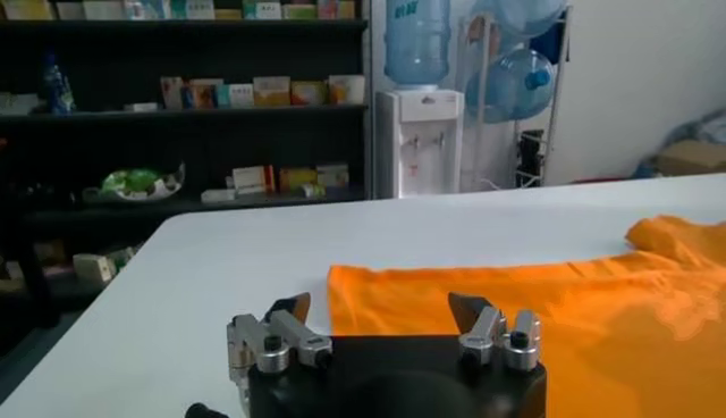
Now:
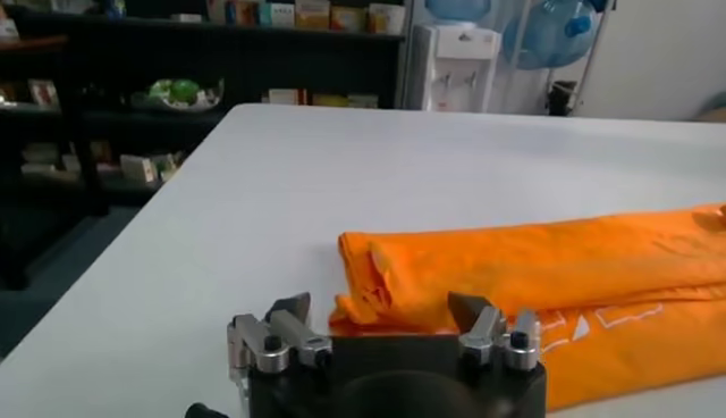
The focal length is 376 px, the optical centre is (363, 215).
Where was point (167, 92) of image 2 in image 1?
[122, 184]
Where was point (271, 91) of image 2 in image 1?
[235, 171]
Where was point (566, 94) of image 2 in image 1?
[536, 143]
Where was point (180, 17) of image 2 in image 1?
[134, 107]
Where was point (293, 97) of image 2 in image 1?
[259, 174]
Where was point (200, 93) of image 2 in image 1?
[158, 182]
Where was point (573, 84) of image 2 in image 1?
[540, 132]
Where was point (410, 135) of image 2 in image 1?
[380, 238]
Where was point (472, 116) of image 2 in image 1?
[450, 198]
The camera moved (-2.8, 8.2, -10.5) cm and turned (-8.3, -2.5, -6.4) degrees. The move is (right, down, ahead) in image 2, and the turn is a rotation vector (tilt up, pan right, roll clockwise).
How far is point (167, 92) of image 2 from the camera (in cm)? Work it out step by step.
Same point in image 1: (122, 184)
Lens distortion: small
With the camera's turn undone = (122, 184) rotated by (8.3, 2.5, 6.4) degrees = (146, 104)
Shift in x = 146 - 167 = -21 px
Pixels from centre = 146 - 363 = -217 px
Depth = (focal length * move right - pixels from centre * move ahead) / shift = (376 * (-2.8) - (-217) * (-10.5)) / (-21) = (-1052.8 - 2278.5) / (-21) = -3331.3 / (-21) = 158.6 cm
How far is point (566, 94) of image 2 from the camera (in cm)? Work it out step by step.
Same point in image 1: (536, 143)
Lens distortion: small
With the camera's turn undone = (536, 143) rotated by (8.3, 2.5, 6.4) degrees = (574, 105)
Shift in y = 105 - 94 = 11 px
Pixels from centre = 105 - 215 = -110 px
Depth = (focal length * move down - pixels from centre * move ahead) / shift = (376 * 8.2 - (-110) * (-10.5)) / 11 = (3083.2 - 1155) / 11 = 1928.2 / 11 = 175.3 cm
